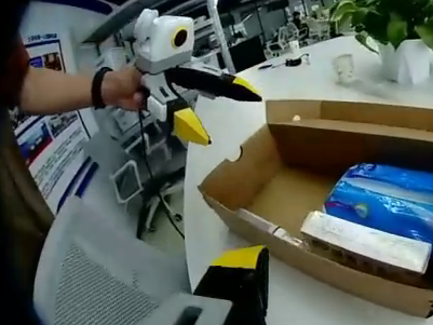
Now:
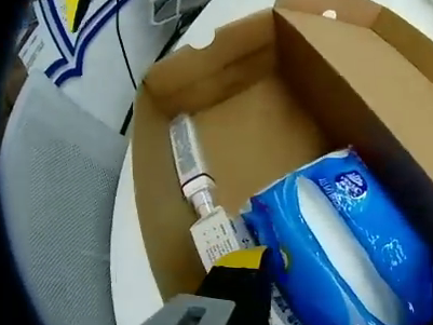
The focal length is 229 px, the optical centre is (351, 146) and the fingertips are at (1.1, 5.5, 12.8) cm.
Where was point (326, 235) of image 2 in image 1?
[374, 187]
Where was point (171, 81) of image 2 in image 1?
[224, 187]
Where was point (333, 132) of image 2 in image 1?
[341, 169]
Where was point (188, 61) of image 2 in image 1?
[232, 169]
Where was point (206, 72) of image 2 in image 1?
[246, 174]
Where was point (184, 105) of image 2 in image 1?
[238, 203]
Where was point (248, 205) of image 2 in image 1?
[323, 209]
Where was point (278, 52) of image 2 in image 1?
[280, 151]
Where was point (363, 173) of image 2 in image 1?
[371, 164]
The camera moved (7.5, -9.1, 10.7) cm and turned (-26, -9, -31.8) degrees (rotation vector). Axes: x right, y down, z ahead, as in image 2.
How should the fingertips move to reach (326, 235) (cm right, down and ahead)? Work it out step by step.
In image 1: (374, 187)
Lens distortion: small
Corrected for the turn = (374, 187) rotated by (26, 9, 31.8) degrees = (413, 103)
Shift in y = 103 − 235 = -132 px
Pixels from centre = 103 − 146 = -43 px
Depth = (focal length × move down − pixels from centre × move ahead) ÷ shift = (229 × (-9.1) − (-43) × 10.7) ÷ (-132) = (-2083.9 − (-460.1)) ÷ (-132) = -1623.8 ÷ (-132) = 12.3 cm
Right of the camera ≈ -1.4 cm
Down from the camera ≈ 5.0 cm
Offset = (right, down, depth) − fingertips = (-1.4, 5.0, 12.3) − (1.1, 5.5, 12.8) = (-2.5, -0.5, -0.5) cm
Would closing now pinch that exact spot? maybe
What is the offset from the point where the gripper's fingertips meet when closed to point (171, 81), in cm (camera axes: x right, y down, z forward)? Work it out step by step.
In image 1: (224, 187)
Lens distortion: too large to triangulate
Depth ≈ 16.7 cm
Right of the camera ≈ -17.9 cm
Down from the camera ≈ -6.5 cm
Offset = (right, down, depth) − fingertips = (-17.9, -6.5, 16.7) − (1.1, 5.5, 12.8) = (-19.0, -12.0, 3.9) cm
Would closing now pinch that exact spot? no
